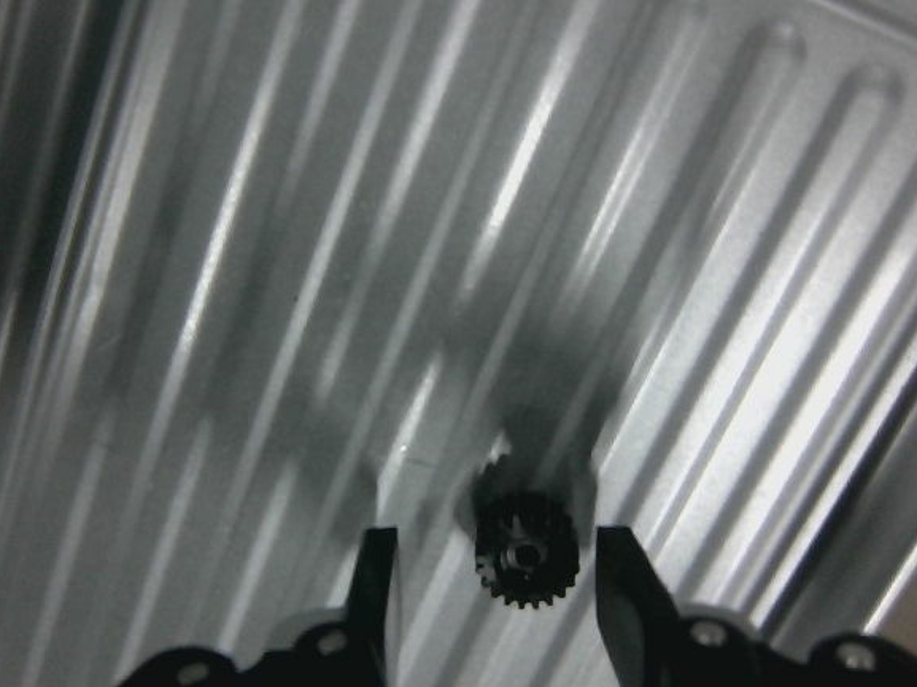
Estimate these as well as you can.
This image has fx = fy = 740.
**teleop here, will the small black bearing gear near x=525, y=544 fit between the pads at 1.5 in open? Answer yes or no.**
Yes.

